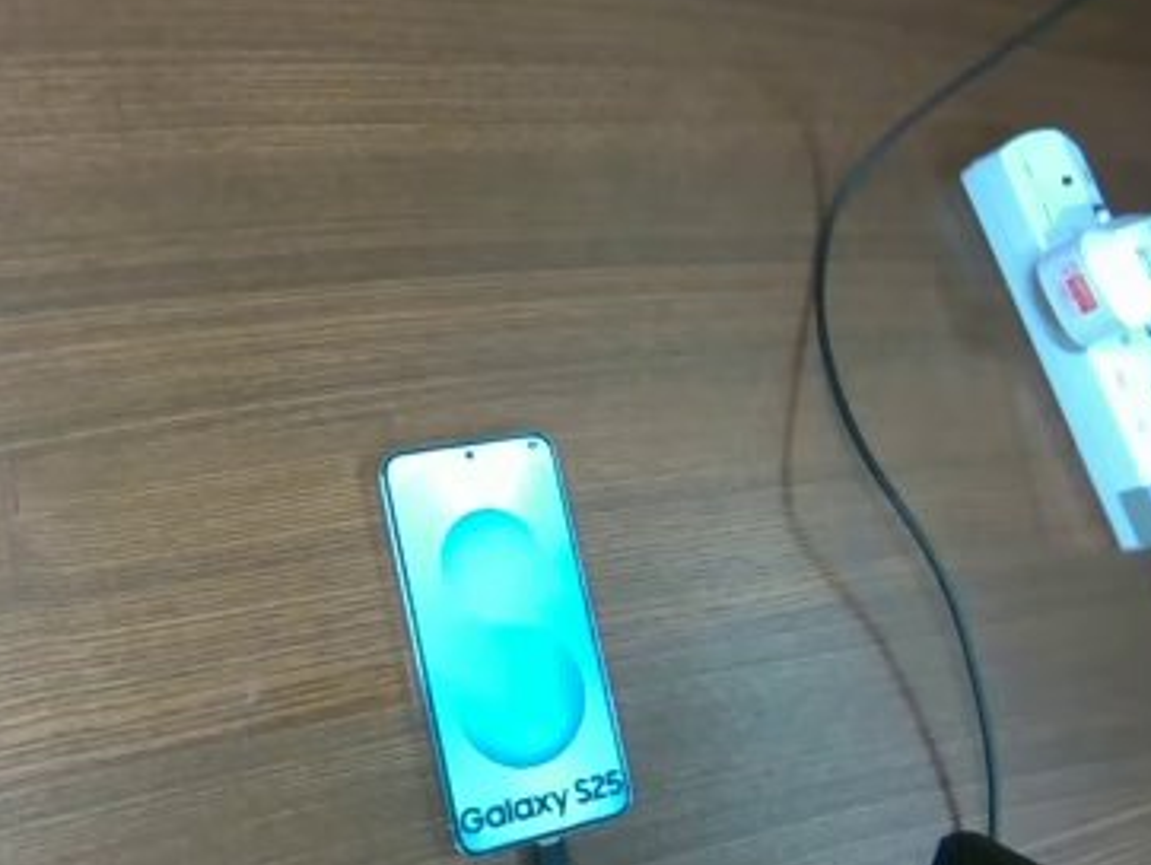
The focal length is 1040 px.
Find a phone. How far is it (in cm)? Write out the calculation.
Pixel: (507, 650)
Opposite edges: (460, 445), (547, 834)
Span in the image = √((547 − 460)² + (834 − 445)²) = 399 px
True span ≈ 14.4 cm
Depth = focal length × true span / span in the image = 1040 × 14.4 / 399 = 37.5 cm
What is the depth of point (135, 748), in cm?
33.8
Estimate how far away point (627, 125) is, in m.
0.451
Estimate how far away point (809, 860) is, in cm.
40.7
